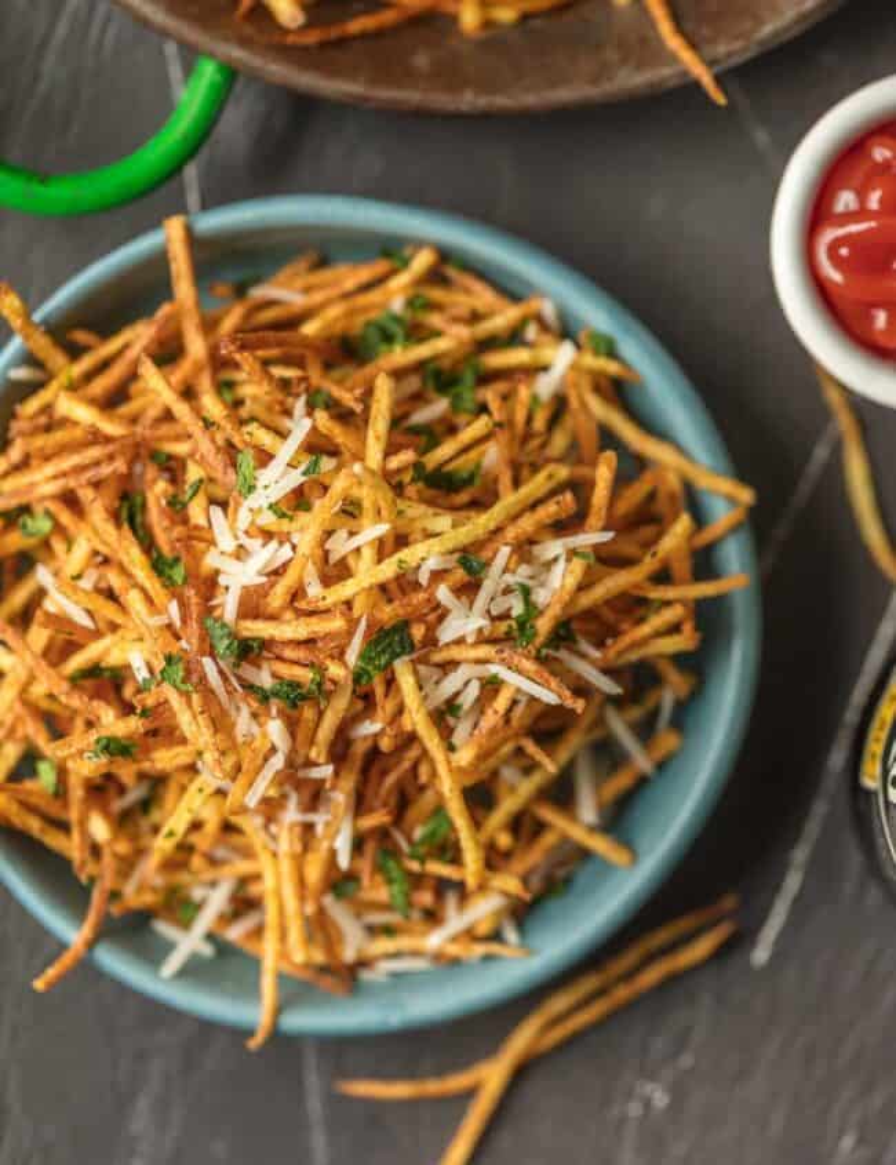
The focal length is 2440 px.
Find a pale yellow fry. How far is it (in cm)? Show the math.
Location: (441, 772)
Endpoints: (400, 659), (480, 885)
Size in pixels = √((480 − 400)² + (885 − 659)²) = 240 px
Actual size ≈ 5.1 cm
Depth = focal length × actual size / size in pixels = 2440 × 5.1 / 240 = 51.9 cm
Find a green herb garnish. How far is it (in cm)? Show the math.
Location: (291, 691)
Endpoints: (254, 695), (323, 685)
Size in pixels = √((323 − 254)² + (695 − 685)²) = 70 px
Actual size ≈ 1.5 cm
Depth = focal length × actual size / size in pixels = 2440 × 1.5 / 70 = 52.3 cm
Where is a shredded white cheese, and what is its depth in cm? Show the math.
Location: (199, 928)
Endpoints: (163, 978), (233, 878)
Size in pixels = √((233 − 163)² + (978 − 878)²) = 122 px
Actual size ≈ 2.9 cm
Depth = focal length × actual size / size in pixels = 2440 × 2.9 / 122 = 58.0 cm
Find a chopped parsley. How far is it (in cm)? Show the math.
Location: (382, 652)
Endpoints: (354, 685), (408, 626)
Size in pixels = √((408 − 354)² + (685 − 626)²) = 80 px
Actual size ≈ 1.7 cm
Depth = focal length × actual size / size in pixels = 2440 × 1.7 / 80 = 51.9 cm
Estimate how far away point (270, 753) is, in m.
0.516
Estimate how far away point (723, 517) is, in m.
0.558
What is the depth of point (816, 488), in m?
0.606
